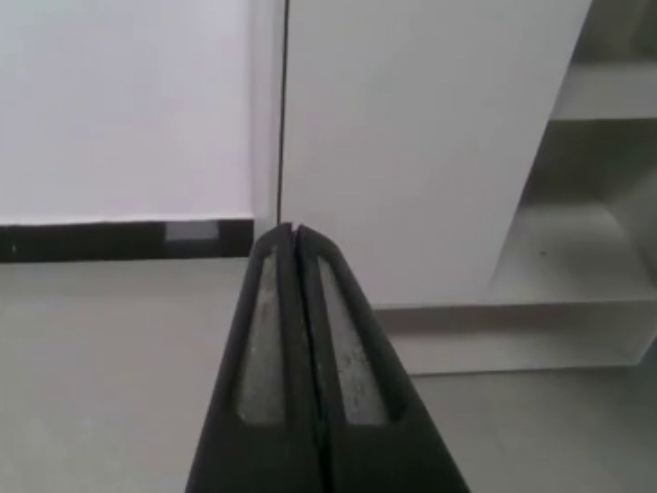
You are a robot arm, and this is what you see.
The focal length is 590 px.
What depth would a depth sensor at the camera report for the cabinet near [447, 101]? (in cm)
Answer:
about 59 cm
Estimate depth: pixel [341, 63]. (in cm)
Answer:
about 55 cm
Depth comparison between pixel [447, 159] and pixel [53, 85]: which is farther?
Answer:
pixel [53, 85]
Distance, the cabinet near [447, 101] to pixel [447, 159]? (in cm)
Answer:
about 6 cm
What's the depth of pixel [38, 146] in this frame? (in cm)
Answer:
about 83 cm
